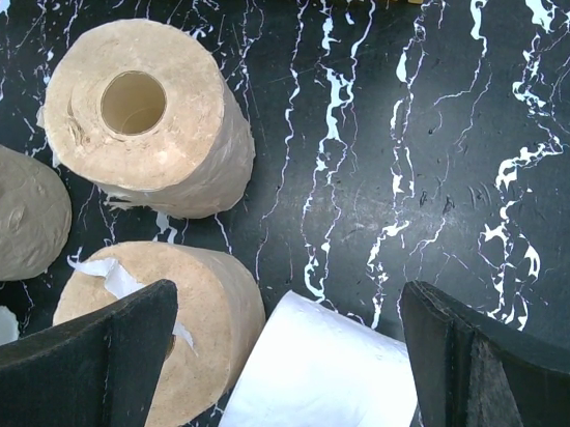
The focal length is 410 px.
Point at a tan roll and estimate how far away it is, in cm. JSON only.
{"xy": [25, 215], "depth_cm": 29.5}
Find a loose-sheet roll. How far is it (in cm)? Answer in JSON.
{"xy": [322, 403], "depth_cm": 23.1}
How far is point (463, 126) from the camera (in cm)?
34.0
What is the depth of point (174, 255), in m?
0.236
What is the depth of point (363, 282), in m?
0.335
